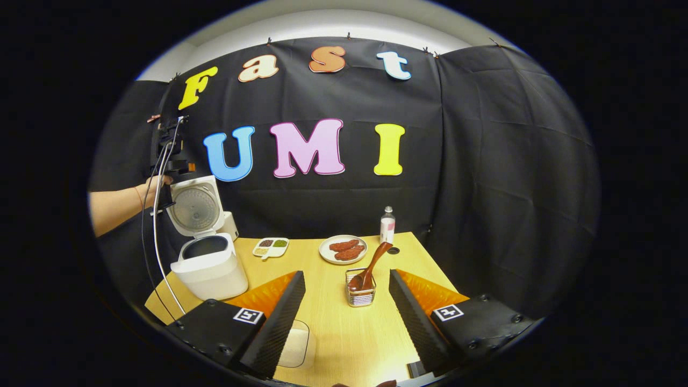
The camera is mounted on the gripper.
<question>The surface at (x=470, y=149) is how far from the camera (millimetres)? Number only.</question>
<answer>704</answer>
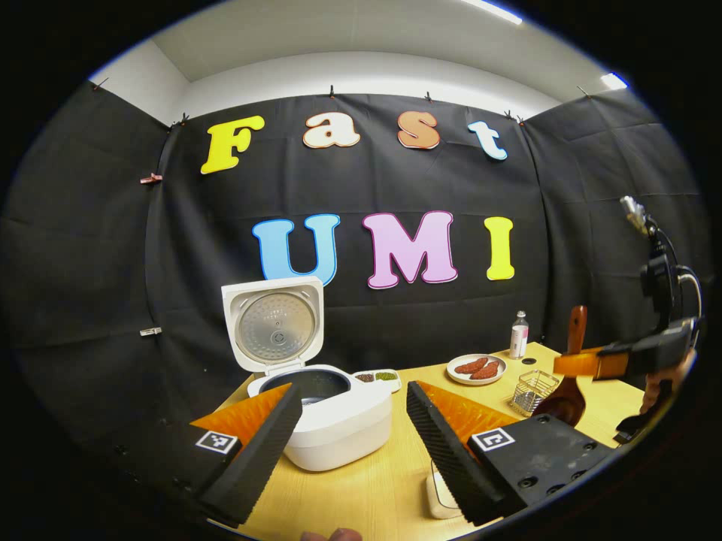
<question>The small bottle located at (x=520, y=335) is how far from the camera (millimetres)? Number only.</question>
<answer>698</answer>
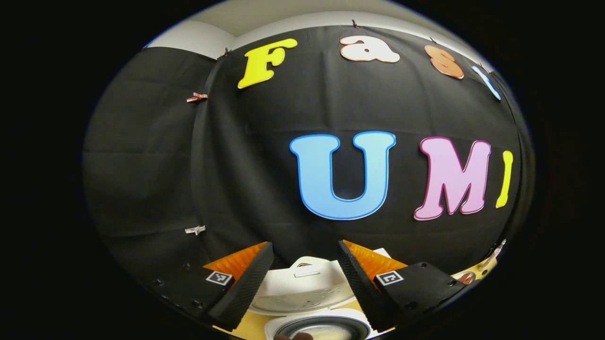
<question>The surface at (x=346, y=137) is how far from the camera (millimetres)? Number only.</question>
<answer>441</answer>
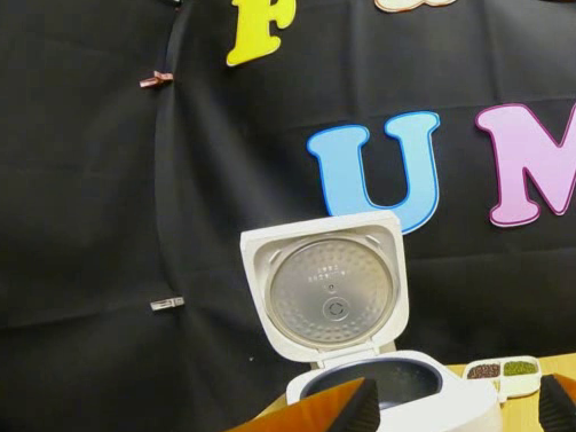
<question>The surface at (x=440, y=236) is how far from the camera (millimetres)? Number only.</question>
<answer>782</answer>
